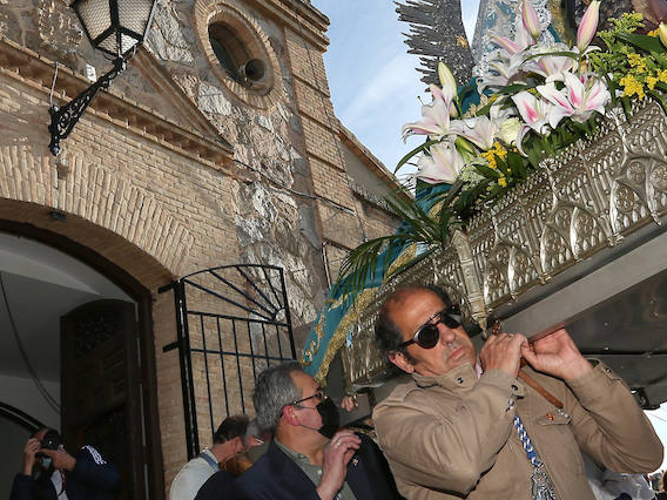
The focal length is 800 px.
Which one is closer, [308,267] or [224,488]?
[224,488]

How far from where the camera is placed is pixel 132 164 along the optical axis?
21.8 ft

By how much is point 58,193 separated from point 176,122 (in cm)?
169

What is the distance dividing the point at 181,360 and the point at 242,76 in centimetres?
411

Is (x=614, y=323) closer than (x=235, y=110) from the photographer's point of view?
Yes

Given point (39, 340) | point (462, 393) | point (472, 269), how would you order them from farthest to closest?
point (39, 340) > point (472, 269) > point (462, 393)

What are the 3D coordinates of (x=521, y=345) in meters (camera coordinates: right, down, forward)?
(0.54, 0.26, 2.41)

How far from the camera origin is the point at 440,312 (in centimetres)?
249

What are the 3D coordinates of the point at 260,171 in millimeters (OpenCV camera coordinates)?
(-759, -821, 8181)

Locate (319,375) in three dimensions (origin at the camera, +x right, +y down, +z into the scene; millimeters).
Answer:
(-93, 761, 5197)

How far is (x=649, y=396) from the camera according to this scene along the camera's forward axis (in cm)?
617

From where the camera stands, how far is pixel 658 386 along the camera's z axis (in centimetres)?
601

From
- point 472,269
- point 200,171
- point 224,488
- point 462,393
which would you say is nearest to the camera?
point 462,393

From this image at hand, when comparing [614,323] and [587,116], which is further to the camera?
[614,323]

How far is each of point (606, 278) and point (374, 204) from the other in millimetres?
6796

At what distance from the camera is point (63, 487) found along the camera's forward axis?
17.6ft

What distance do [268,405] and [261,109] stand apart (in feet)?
19.3

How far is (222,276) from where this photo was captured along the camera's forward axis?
694cm

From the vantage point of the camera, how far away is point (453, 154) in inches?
155

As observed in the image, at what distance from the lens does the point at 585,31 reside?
3710 mm

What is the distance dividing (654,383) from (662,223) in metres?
3.04

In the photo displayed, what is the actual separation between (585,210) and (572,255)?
195 mm

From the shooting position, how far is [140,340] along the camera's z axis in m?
6.64
